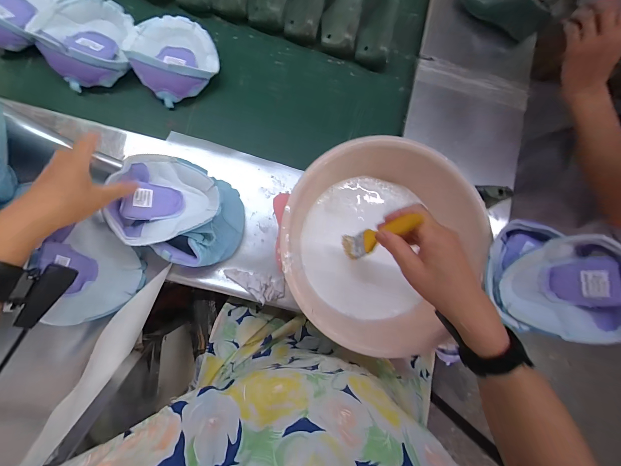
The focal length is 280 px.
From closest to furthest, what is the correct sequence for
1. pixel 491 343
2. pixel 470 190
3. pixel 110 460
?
1. pixel 110 460
2. pixel 491 343
3. pixel 470 190

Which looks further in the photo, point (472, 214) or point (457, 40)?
point (457, 40)

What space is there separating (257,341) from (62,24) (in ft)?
2.19

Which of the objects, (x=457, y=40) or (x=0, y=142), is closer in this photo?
(x=0, y=142)

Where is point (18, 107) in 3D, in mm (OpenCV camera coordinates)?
(-482, -207, 459)

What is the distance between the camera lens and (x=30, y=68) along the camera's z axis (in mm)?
524

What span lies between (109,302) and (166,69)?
406 mm

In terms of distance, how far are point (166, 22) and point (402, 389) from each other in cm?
81.6

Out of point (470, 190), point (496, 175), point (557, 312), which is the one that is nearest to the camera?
point (557, 312)

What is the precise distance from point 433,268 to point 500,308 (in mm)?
186

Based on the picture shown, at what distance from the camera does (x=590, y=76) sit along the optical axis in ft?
2.03

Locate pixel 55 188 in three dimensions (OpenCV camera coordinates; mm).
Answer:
(-294, -51, 319)

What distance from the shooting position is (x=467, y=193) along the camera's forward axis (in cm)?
42.4

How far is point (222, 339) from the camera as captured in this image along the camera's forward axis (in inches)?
19.12

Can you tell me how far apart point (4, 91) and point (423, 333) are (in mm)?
901

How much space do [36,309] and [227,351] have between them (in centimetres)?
26.2

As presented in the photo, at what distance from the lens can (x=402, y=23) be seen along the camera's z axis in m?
0.62

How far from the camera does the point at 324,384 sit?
0.921 ft

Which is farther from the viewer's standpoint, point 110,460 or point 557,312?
point 557,312

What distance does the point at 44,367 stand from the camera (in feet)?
1.36

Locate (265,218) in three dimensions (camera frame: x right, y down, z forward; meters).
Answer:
(-0.082, -0.026, 0.507)

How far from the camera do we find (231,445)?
0.678 feet

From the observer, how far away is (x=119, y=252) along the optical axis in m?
0.44
